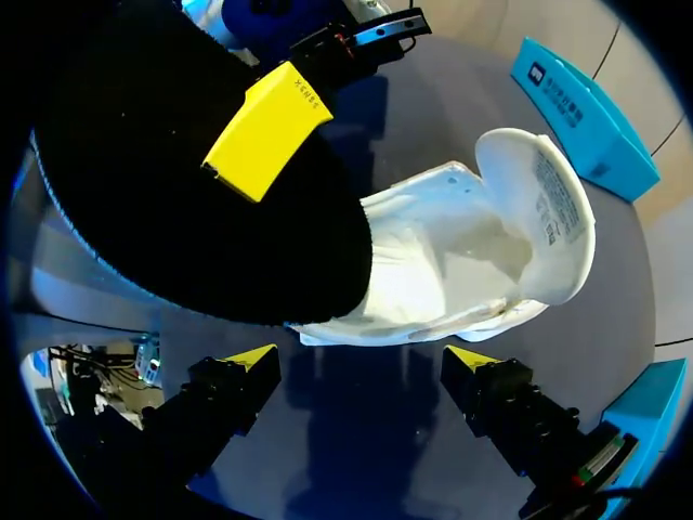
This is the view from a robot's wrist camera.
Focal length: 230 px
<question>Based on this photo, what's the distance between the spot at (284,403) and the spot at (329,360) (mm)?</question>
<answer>Just about 66 mm.</answer>
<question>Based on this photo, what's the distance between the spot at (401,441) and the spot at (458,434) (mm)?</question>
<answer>Just about 58 mm.</answer>
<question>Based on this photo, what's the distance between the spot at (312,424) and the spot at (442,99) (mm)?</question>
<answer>Just about 473 mm.</answer>
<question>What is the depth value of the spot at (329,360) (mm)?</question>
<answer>The depth is 191 mm.</answer>
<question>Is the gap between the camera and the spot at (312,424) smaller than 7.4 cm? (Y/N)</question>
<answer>N</answer>
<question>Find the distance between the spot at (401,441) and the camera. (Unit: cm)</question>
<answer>Its depth is about 16.7 cm.</answer>
